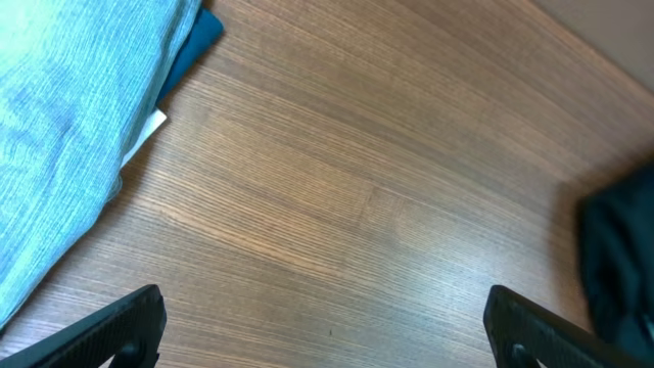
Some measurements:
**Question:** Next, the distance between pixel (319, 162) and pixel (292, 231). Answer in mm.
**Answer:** 68mm

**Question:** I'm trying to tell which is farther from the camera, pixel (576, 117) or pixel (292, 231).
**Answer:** pixel (576, 117)

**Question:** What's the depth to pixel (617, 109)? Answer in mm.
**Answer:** 432mm

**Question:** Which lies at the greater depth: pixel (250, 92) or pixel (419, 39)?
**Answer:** pixel (419, 39)

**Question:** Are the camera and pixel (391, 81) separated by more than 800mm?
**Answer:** no

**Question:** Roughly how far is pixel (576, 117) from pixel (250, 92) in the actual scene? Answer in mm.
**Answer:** 396mm

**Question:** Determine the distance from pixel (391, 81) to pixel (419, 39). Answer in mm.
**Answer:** 57mm

